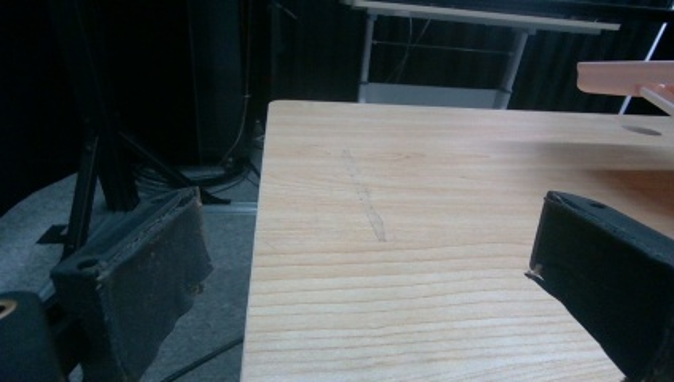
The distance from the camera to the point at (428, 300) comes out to 0.18 m.
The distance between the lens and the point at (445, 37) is 1.29 m.
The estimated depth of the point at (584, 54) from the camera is 1.39 m.
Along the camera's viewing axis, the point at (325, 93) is 1.35 m out.
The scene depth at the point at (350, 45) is 1.27 m.
